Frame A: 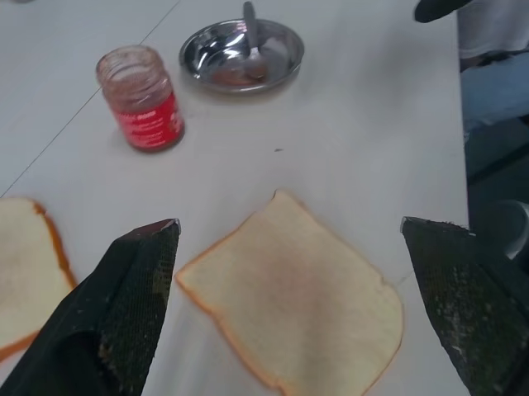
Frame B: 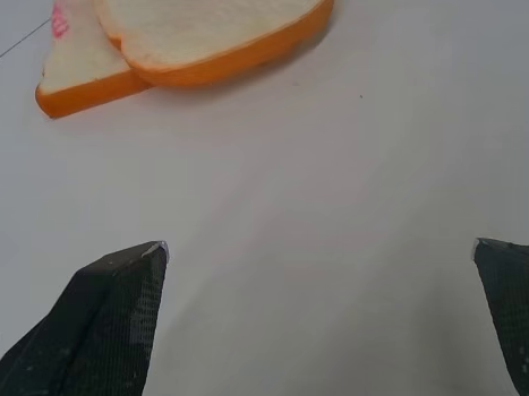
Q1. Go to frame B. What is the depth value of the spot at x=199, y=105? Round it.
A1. 20 cm

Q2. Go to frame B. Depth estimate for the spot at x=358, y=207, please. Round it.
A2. 15 cm

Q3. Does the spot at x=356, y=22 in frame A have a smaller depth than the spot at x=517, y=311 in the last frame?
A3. no

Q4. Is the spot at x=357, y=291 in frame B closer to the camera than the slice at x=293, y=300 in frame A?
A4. yes

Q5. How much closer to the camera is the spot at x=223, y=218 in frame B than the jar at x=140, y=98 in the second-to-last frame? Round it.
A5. 10 cm

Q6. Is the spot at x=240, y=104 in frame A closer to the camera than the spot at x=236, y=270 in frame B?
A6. no

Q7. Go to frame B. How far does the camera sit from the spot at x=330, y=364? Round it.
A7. 13 cm

